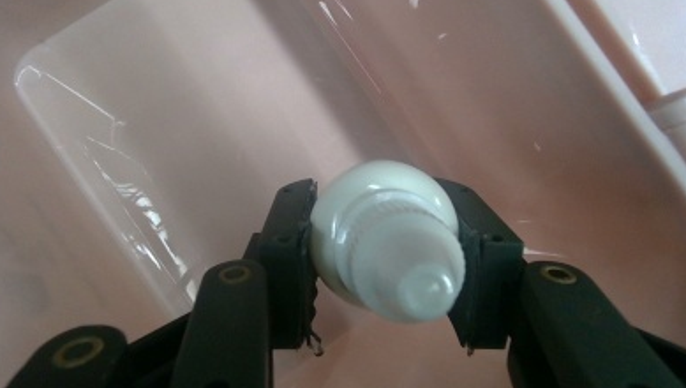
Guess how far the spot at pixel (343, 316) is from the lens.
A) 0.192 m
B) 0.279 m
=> A)
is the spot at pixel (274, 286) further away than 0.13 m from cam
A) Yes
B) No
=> B)
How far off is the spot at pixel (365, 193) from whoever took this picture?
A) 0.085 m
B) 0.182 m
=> A)
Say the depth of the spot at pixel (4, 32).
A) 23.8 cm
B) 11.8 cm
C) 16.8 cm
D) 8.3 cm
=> C)
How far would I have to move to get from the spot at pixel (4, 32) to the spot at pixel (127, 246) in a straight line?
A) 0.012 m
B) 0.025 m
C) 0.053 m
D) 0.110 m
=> D)
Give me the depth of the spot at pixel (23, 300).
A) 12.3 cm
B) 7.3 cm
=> A)
